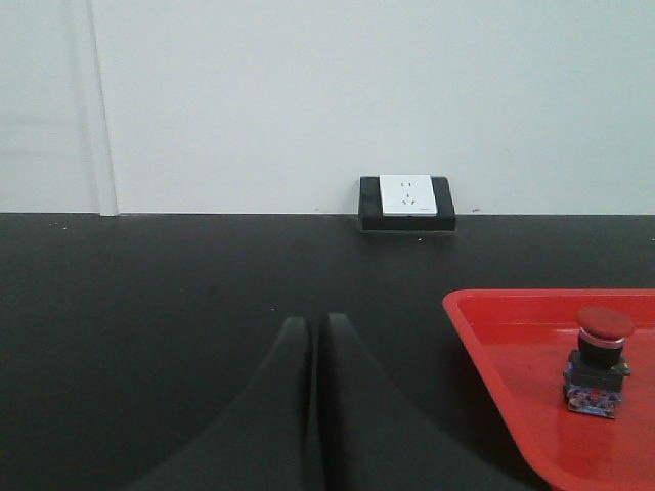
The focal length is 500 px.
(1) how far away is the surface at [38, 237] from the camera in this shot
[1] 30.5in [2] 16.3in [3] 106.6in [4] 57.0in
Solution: [1]
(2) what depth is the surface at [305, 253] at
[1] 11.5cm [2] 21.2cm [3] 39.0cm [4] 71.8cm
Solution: [4]
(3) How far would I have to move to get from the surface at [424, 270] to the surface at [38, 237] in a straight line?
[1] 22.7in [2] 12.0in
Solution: [1]
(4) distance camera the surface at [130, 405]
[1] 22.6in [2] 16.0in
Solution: [2]
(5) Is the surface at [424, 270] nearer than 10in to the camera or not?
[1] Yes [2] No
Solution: [2]
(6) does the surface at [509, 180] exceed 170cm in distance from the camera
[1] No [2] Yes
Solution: [1]
